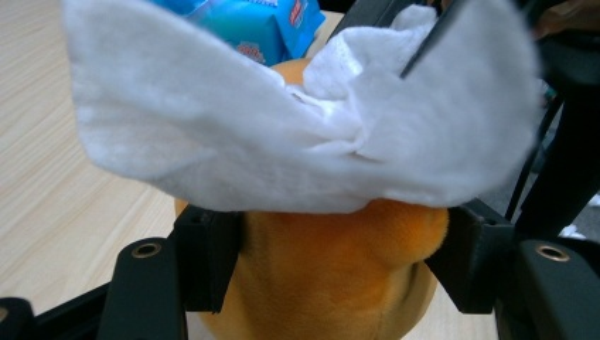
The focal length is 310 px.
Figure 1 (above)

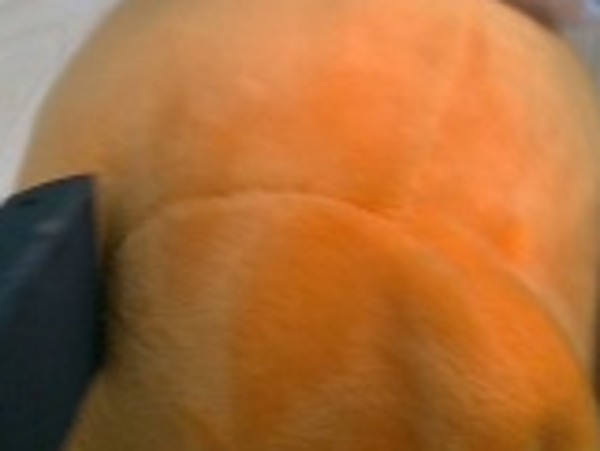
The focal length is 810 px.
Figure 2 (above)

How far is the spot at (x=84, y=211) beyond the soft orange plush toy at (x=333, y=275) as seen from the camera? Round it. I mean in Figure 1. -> The spot at (x=84, y=211) is 5 inches farther back.
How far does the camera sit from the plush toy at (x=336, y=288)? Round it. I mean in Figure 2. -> 3 inches, roughly.
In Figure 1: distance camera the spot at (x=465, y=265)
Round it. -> It's roughly 3 inches from the lens.
